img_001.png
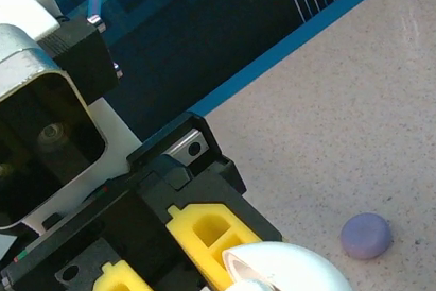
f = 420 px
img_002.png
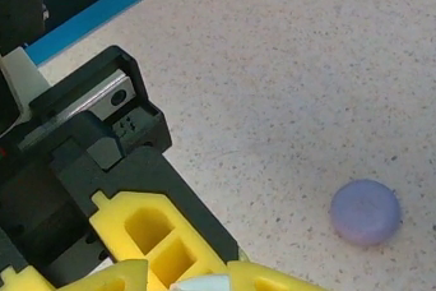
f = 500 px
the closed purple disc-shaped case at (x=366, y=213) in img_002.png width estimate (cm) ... 5.0
